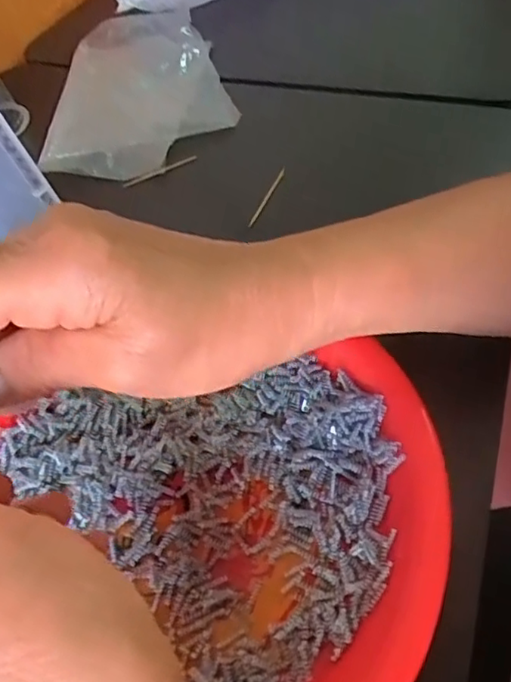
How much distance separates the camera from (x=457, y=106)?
1.430 feet

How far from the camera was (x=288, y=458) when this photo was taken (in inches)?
10.95

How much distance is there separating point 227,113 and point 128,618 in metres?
0.375

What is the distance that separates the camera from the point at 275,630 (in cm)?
24.0

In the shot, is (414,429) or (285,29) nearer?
(414,429)

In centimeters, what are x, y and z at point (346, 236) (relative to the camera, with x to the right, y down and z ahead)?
(3.8, -4.3, 23.9)

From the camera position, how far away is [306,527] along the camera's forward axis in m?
0.261

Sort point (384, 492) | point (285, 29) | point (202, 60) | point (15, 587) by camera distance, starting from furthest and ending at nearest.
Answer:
point (285, 29) → point (202, 60) → point (384, 492) → point (15, 587)

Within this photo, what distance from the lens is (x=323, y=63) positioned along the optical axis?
0.665 meters

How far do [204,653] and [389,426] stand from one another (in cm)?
11.5

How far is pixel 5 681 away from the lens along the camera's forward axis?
0.145 m

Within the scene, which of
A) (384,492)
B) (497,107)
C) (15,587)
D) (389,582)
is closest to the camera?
(15,587)

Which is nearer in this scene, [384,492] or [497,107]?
[384,492]

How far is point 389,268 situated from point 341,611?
134mm

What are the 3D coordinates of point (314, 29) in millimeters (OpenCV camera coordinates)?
(65, -349, 629)

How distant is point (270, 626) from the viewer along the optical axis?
0.241m

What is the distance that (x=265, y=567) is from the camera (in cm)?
25.6

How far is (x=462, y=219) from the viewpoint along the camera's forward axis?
0.259 metres

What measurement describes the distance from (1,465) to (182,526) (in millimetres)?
96

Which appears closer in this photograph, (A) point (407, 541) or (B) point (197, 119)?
(A) point (407, 541)

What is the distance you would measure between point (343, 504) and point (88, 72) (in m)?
0.406

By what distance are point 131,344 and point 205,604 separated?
12.3 centimetres

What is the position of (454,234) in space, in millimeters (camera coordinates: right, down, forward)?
(88, -47, 251)
